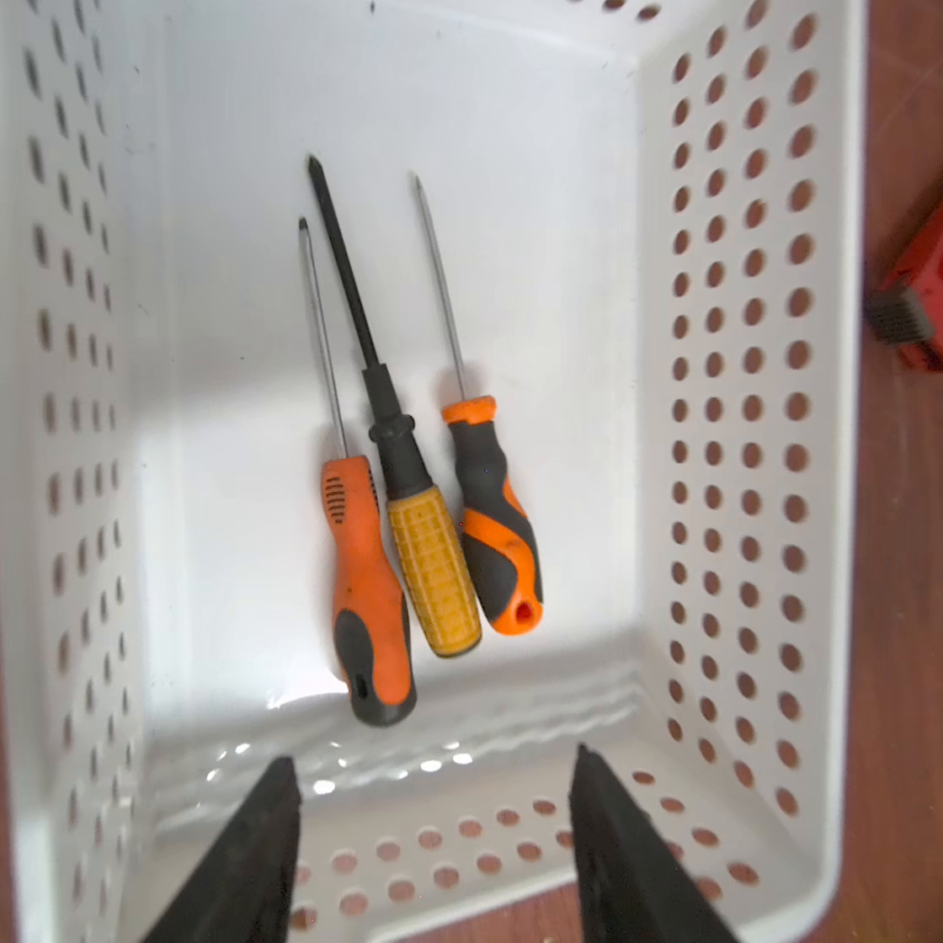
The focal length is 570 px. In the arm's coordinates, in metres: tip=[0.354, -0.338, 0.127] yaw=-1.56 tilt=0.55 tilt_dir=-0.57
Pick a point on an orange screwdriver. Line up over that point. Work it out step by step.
Orange screwdriver: at (371, 604)
Spot straight below the gripper: (341, 617)
Gap right in the image ≈ 0.009 m
Gap up in the image ≈ 0.004 m
Image right, in the arm's axes = (cos(yaw), sin(yaw)) = (cos(-1.56), sin(-1.56)) = (0.011, -1.000)
Image up, in the arm's axes = (-sin(yaw), cos(yaw)) = (1.000, 0.011)
Move = gap right × image right + gap up × image up = 0.009 × (0.011, -1.000) + 0.004 × (1.000, 0.011) = (0.004, -0.009) m
New position = tip + move = (0.354, -0.338) + (0.004, -0.009) = (0.358, -0.347) m
Length of the move = √(0.004² + (-0.009)²) = 0.010 m
Already lined up (within 0.02 m)? 0.010 < 0.02, so yes
